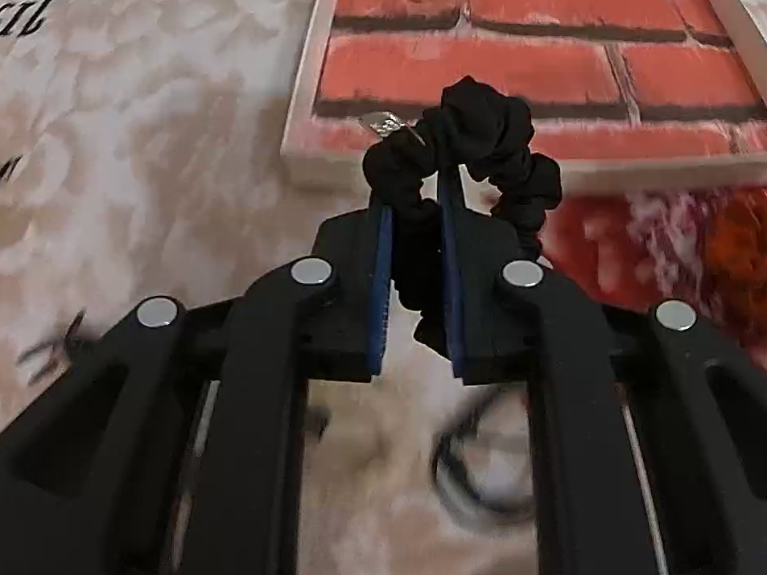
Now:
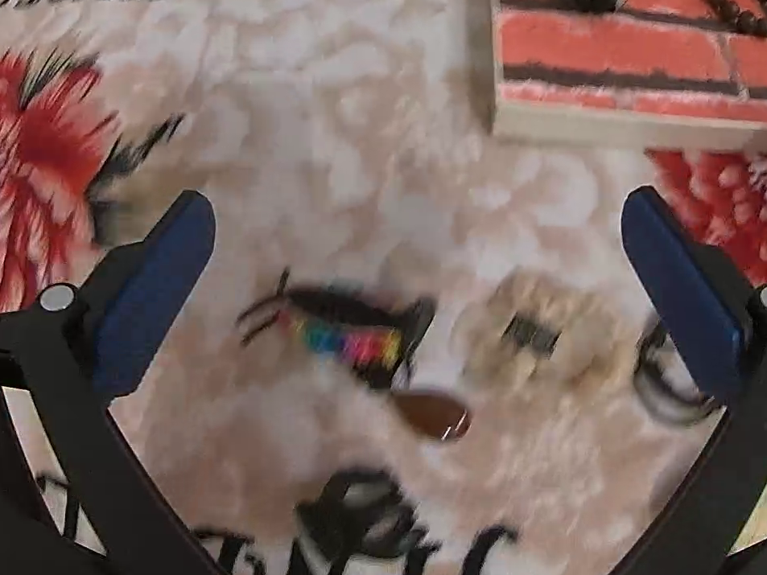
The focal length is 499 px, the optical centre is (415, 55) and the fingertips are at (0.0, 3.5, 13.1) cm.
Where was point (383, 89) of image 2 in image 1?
[190, 128]
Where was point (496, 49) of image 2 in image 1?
[305, 81]
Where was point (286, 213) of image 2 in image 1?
[89, 255]
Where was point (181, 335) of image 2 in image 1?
out of view
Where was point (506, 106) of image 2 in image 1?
[299, 151]
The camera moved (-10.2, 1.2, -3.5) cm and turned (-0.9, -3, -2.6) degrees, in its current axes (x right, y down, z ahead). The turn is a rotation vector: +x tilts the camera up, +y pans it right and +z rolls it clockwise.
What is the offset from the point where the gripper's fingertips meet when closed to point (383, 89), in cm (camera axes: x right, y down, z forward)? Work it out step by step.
Same point in image 1: (190, 128)
Lens distortion: too large to triangulate
Depth by eye: about 32.0 cm
Right of the camera = (x - centre x) * depth / focal length = (383 - 415) * 32.0 / 499 = -2.1 cm
Down from the camera = (y - centre y) * depth / focal length = (89 - 55) * 32.0 / 499 = 2.2 cm
Offset = (right, down, depth) - fingertips = (-2.1, 2.2, 32.0) - (0.0, 3.5, 13.1) = (-2.1, -1.3, 18.9) cm
Between the fingers? no
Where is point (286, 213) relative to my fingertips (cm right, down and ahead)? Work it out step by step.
Same point in image 1: (89, 255)
Lens distortion: too large to triangulate
Depth by eye: about 25.9 cm
Right of the camera: about -7.1 cm
Down from the camera: about 8.7 cm
Offset = (right, down, depth) - fingertips = (-7.1, 8.7, 25.9) - (0.0, 3.5, 13.1) = (-7.1, 5.2, 12.8) cm
Between the fingers? no
